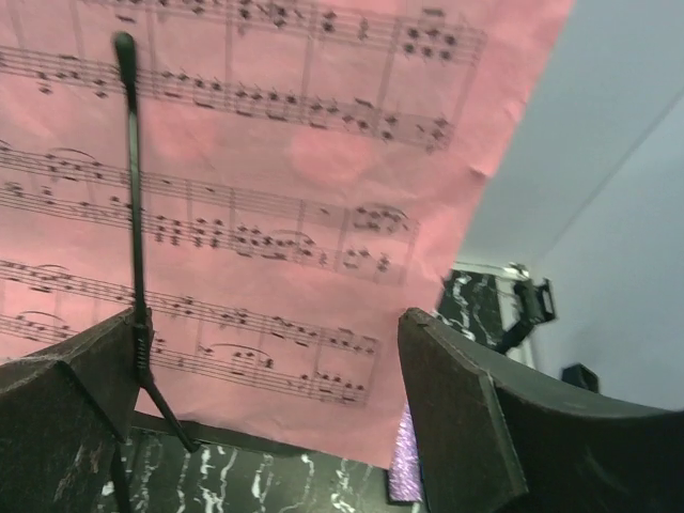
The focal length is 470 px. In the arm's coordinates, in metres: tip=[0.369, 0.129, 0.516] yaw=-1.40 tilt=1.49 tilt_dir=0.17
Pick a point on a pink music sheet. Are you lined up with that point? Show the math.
Pink music sheet: pixel (291, 182)
Where the gripper would land if lowered vertically: (272, 341)
Error right in the image ≈ 0.005 m
Error up in the image ≈ 0.025 m
Image right, in the arm's axes = (cos(yaw), sin(yaw)) = (cos(-1.40), sin(-1.40)) = (0.170, -0.985)
Image up, in the arm's axes = (-sin(yaw), cos(yaw)) = (0.985, 0.170)
Move = error right * image right + error up * image up = 0.005 * (0.170, -0.985) + 0.025 * (0.985, 0.170) = (0.025, -0.001) m
Target = tip + move = (0.369, 0.129) + (0.025, -0.001) = (0.394, 0.128) m
Length of the move = sqrt(0.025^2 + (-0.001)^2) = 0.025 m
Lined up (within 0.02 m)? 0.025 >= 0.02, so no
